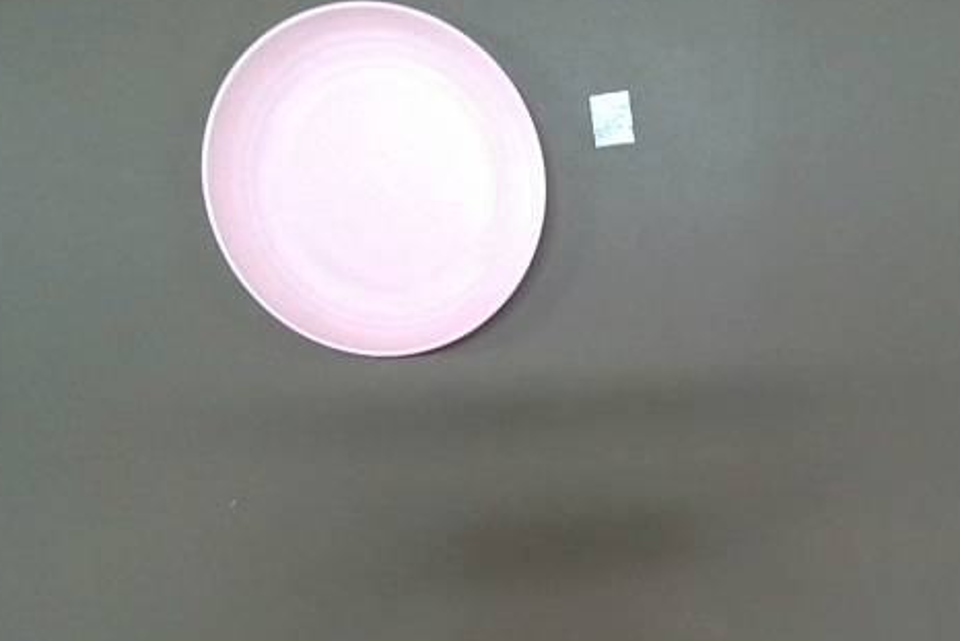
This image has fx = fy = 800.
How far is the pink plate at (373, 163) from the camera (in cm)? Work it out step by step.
True span ≈ 20.0 cm
Edge pixels: (373, 3), (373, 355)
Span in the image = 355 − 3 = 352 px
Depth = focal length × true span ÷ span in the image = 800 × 20.0 ÷ 352 = 45.5 cm
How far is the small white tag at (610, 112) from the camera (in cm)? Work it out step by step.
True span ≈ 3.1 cm
Edge pixels: (608, 93), (615, 146)
Span in the image = √((615 − 608)² + (146 − 93)²) = 53 px
Depth = focal length × true span ÷ span in the image = 800 × 3.1 ÷ 53 = 46.8 cm
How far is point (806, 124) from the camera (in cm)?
48.8
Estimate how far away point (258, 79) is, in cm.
45.4
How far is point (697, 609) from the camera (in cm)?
56.4
